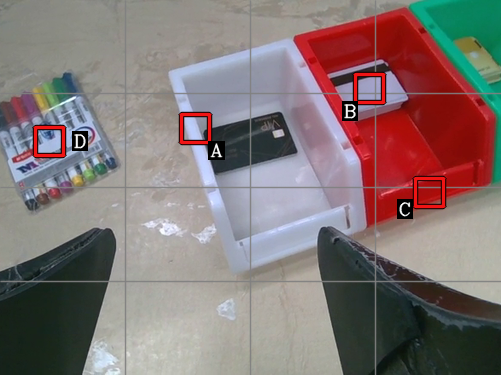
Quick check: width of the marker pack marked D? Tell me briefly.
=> Maybe 9.9 cm.
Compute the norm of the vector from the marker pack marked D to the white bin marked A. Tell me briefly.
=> Around 17.9 cm.
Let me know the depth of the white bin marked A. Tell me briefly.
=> Approximately 30.1 cm.
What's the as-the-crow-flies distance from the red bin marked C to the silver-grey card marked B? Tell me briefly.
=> Best guess: 12.9 cm.
